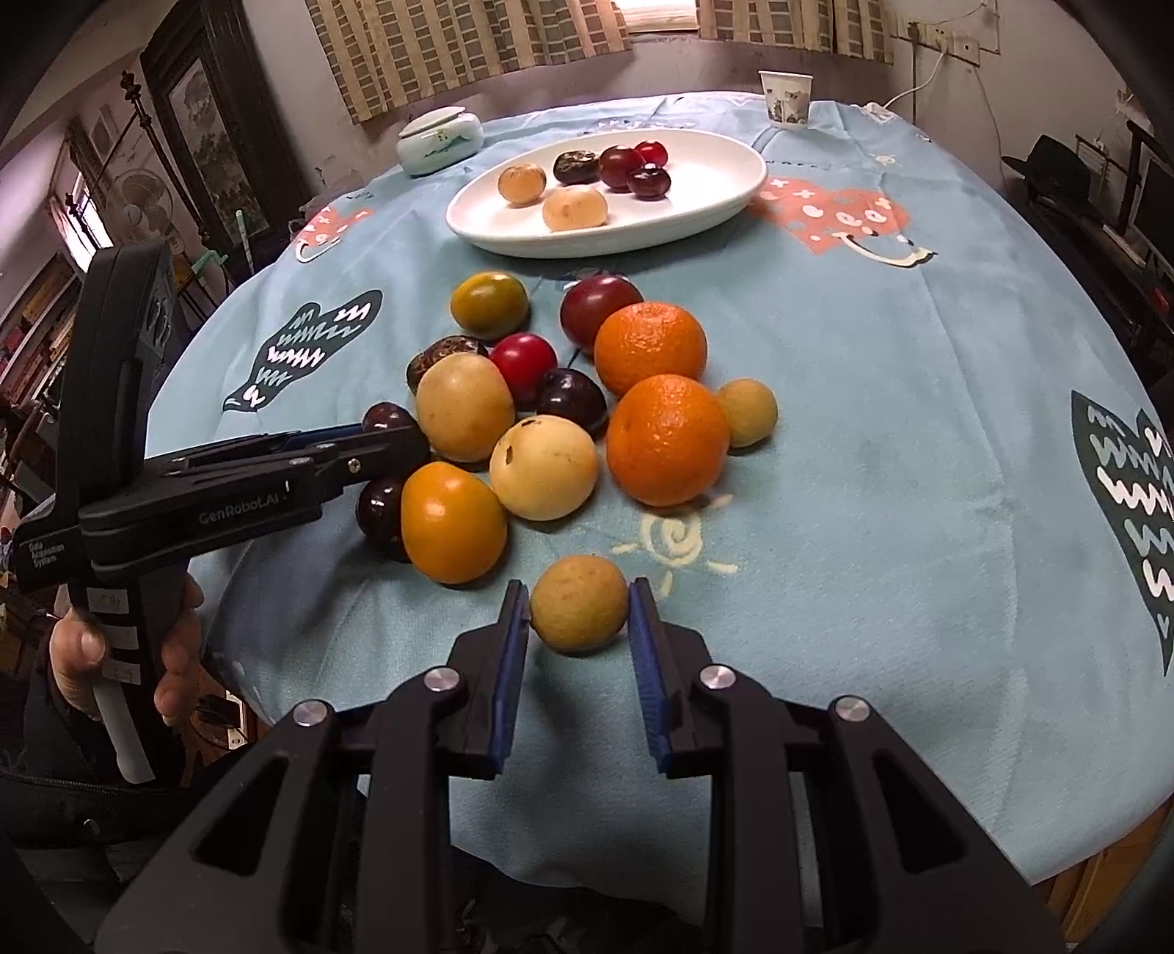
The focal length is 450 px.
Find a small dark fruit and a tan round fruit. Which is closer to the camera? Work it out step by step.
Small dark fruit: pixel (650, 180), depth ≈ 28.4 cm
Tan round fruit: pixel (580, 594), depth ≈ 11.0 cm
Depths: 11.0 < 28.4
Closer to the camera: tan round fruit
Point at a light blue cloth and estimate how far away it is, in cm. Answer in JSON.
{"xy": [919, 551], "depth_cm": 12.5}
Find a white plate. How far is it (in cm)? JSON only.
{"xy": [719, 173], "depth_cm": 30.0}
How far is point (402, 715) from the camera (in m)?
0.066
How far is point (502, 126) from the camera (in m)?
0.609
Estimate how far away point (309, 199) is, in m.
1.277
